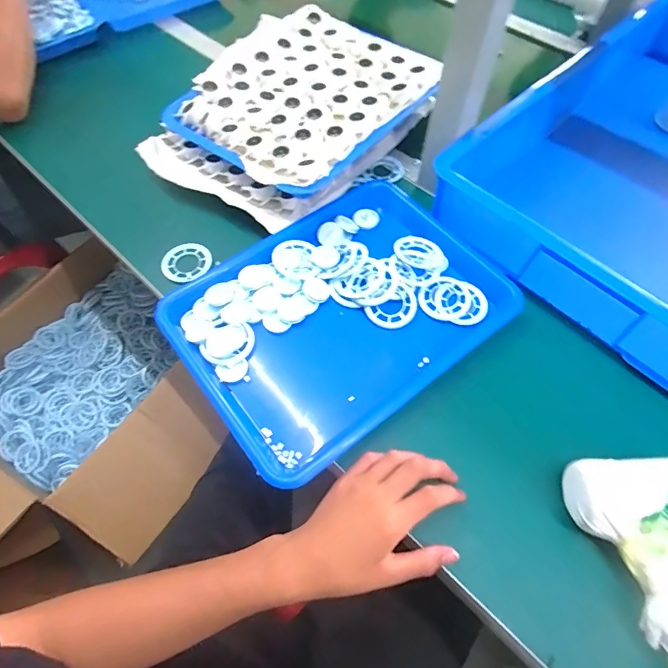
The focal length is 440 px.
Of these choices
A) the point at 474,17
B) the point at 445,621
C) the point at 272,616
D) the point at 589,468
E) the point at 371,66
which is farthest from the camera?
the point at 371,66

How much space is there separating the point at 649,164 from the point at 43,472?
1.154 metres

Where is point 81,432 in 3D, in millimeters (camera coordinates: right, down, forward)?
(-515, 201, 889)

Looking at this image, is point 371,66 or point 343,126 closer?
point 343,126

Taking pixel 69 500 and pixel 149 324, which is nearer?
pixel 69 500

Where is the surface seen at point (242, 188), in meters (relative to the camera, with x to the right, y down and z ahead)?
(-0.116, -0.184, 0.553)

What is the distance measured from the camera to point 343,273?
501mm

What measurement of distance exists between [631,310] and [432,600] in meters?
0.374

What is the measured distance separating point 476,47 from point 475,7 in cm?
3.4

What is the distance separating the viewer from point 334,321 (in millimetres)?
487

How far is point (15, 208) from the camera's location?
2.856ft

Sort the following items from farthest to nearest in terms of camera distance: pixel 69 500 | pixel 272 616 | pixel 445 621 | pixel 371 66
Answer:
pixel 69 500, pixel 371 66, pixel 272 616, pixel 445 621

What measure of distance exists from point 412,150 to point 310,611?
61.7 cm

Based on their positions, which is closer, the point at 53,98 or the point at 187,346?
the point at 187,346

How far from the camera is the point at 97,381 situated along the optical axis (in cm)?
93.1

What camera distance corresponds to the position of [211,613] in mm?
353

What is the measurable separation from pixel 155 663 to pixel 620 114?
2.877ft

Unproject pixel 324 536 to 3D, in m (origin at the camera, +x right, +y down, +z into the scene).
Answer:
(-0.008, 0.168, 0.362)

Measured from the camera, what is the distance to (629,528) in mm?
349

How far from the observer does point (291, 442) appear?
42.2cm

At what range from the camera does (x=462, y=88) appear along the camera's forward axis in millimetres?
470

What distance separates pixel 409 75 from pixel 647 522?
0.577 m

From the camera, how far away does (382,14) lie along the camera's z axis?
1269 millimetres
